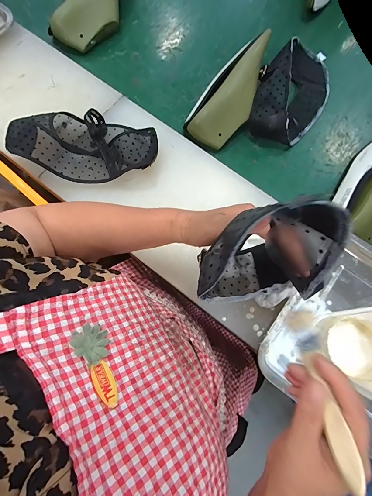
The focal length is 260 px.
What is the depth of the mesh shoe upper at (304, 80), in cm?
56.8
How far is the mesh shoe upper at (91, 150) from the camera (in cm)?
47.1
